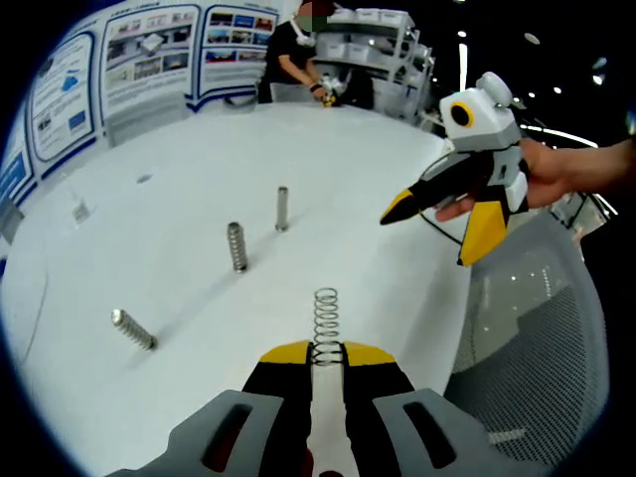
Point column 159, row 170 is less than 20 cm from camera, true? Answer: no
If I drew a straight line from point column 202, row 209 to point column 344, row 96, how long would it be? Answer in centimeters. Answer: about 233.8 cm
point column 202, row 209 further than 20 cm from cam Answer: yes
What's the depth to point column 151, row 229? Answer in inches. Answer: about 8.9 in
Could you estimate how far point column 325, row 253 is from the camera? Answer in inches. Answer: about 9.7 in
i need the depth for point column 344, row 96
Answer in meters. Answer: about 1.938 m
